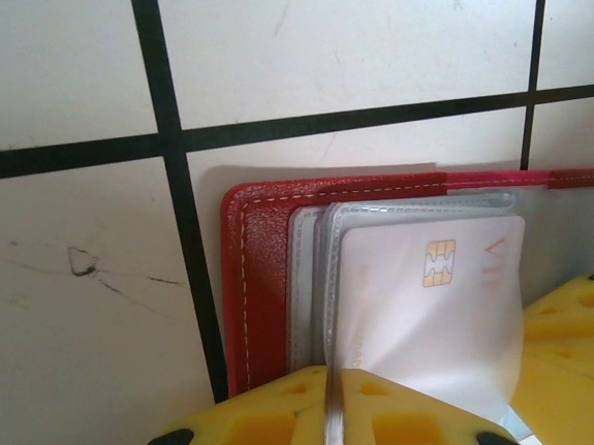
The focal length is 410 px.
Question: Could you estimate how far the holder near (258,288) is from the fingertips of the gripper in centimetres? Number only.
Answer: 3.0

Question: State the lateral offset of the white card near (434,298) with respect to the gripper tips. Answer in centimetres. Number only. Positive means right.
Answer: 2.4

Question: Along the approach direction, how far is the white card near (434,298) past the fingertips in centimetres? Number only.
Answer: 1.4

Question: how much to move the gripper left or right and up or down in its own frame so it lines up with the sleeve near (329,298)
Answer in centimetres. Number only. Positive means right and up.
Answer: (-0.1, 2.1)

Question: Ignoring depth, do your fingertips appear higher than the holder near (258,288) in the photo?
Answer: no

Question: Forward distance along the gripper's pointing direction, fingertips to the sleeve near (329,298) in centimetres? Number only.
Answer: 0.5

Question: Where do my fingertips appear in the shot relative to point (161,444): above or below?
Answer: above

